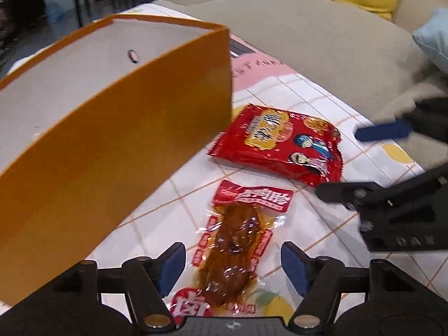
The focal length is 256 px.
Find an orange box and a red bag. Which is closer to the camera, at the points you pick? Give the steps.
Orange box: at (95, 150), depth ~ 15.0 cm
Red bag: at (283, 143), depth ~ 22.8 cm
Compare the depths: 15.0 < 22.8
Answer: orange box
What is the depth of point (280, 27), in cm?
49.2
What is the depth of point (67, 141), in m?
0.128
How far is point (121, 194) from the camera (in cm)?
19.4
